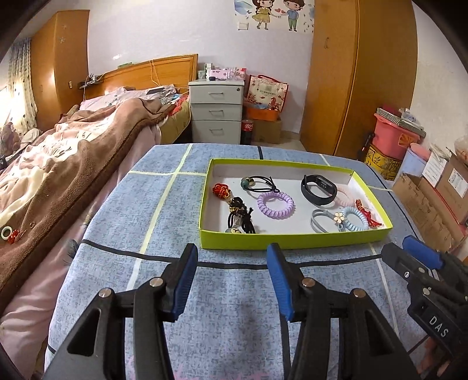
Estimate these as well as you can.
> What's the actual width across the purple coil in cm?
5 centimeters
